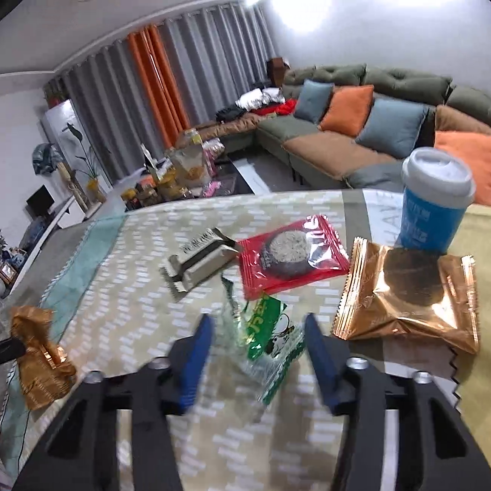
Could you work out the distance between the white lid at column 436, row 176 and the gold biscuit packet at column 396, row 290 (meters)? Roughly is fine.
My estimate is 0.07 metres.

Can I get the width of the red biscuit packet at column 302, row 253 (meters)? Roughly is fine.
Approximately 0.08 metres.

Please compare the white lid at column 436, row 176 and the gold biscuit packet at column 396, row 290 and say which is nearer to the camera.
Looks like the white lid.

